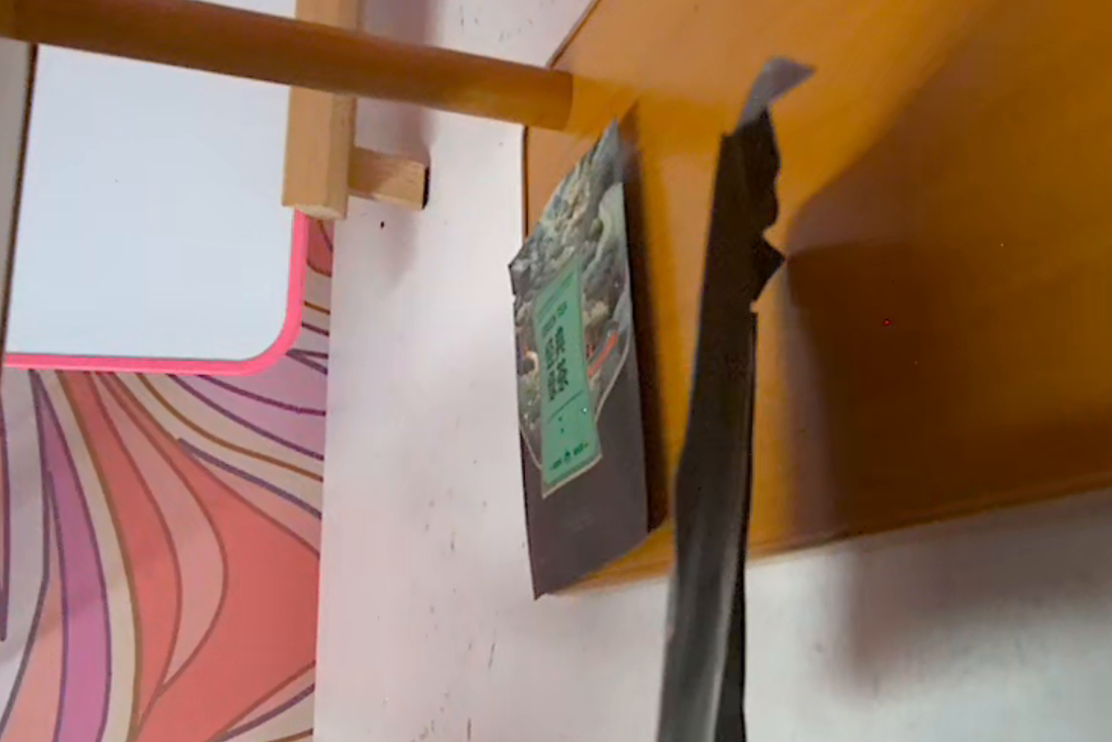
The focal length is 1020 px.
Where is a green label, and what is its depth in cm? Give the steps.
Pixel: (560, 302)
Edges: (560, 275), (571, 480)
Apparent size = sqrt((571 - 560)^2 + (480 - 275)^2) = 205 px
Actual size: about 4.6 cm
Distance = focal length * actual size / apparent size = 1020 * 4.6 / 205 = 22.9 cm
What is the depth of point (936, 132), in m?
0.14
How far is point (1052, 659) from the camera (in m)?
0.13
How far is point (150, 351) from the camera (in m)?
0.42
